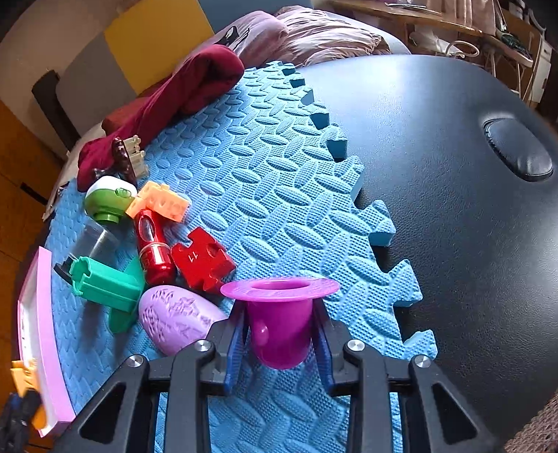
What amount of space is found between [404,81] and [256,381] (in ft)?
1.180

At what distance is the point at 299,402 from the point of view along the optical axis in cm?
9.8

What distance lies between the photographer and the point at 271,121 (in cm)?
21.4

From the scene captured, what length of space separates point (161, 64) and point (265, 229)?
0.862 meters

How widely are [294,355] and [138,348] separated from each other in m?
0.131

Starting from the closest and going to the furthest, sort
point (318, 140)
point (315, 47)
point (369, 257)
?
point (369, 257) → point (318, 140) → point (315, 47)

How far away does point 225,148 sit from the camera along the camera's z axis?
21.0 cm

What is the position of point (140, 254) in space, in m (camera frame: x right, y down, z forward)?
(-0.102, 0.019, 0.144)

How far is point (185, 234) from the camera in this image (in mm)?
173

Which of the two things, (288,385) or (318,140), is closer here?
(288,385)

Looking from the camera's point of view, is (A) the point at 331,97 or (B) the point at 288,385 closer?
(B) the point at 288,385

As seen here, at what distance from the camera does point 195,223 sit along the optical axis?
0.176 metres

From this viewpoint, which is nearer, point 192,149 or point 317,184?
point 317,184

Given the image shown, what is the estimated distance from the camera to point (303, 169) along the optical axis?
172 mm

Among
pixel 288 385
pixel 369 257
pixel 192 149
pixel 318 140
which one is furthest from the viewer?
pixel 192 149

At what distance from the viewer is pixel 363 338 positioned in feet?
0.354

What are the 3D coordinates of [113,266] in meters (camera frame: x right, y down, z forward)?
(-0.167, 0.037, 0.182)

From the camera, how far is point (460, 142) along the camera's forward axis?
161 millimetres

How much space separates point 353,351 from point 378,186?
0.127m

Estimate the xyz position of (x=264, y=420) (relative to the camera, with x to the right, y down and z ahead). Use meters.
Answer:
(-0.008, 0.112, 0.096)

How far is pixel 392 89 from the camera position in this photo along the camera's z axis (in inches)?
8.62

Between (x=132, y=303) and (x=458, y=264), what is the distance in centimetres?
23.5

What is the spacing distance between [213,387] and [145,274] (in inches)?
4.26
